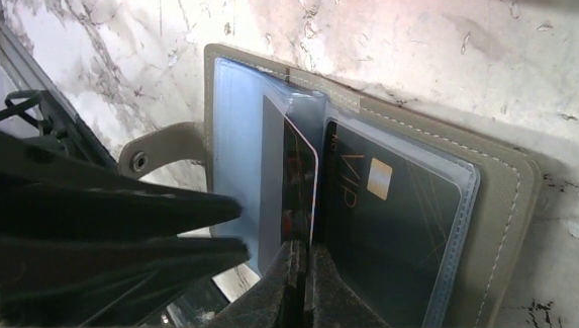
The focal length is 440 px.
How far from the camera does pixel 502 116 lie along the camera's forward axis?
0.362 feet

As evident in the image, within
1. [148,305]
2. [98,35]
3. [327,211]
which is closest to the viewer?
[327,211]

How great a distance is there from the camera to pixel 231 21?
0.195 m

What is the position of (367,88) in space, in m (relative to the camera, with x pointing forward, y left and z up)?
(0.144, -0.026, 0.024)

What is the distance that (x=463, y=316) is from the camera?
0.395 ft

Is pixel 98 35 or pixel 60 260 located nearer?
pixel 60 260

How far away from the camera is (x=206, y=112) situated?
21.5cm

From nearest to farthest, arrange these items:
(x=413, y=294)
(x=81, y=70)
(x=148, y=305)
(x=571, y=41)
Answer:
1. (x=571, y=41)
2. (x=413, y=294)
3. (x=148, y=305)
4. (x=81, y=70)

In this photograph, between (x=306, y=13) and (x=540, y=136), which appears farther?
(x=306, y=13)

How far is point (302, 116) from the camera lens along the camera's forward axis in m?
0.156

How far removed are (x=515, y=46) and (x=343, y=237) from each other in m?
0.082

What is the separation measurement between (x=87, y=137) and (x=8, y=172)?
263 mm

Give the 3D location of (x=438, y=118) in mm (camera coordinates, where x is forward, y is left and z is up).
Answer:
(125, -43, 13)

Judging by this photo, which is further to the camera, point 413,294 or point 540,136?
point 413,294

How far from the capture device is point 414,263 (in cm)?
13.1

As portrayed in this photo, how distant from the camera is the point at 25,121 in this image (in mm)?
455

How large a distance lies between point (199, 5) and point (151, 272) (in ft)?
0.403

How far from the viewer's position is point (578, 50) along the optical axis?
94 millimetres

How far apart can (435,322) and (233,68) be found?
0.417 ft

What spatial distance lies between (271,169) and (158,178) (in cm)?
14.4

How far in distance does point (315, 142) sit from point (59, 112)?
36.3 centimetres

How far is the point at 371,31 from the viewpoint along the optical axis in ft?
0.455

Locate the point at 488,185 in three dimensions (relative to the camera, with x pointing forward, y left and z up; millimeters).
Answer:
(109, -51, -6)
